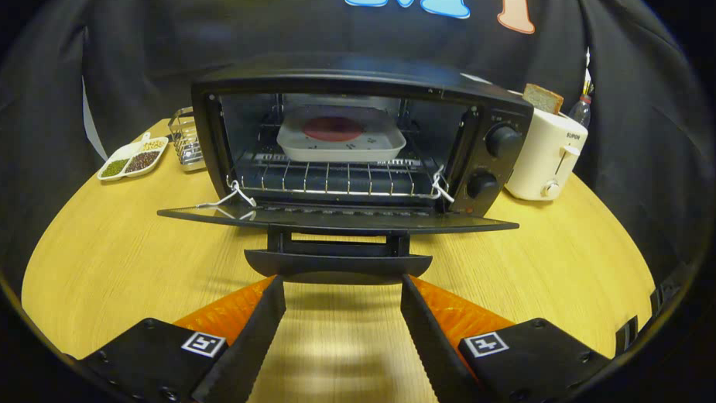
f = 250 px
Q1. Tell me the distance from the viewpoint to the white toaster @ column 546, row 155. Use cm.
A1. 29.8 centimetres

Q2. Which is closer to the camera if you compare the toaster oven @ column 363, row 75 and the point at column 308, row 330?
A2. the toaster oven @ column 363, row 75

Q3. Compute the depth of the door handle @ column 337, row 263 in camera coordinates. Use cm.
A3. 14.4 centimetres

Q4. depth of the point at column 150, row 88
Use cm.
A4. 50.0 centimetres

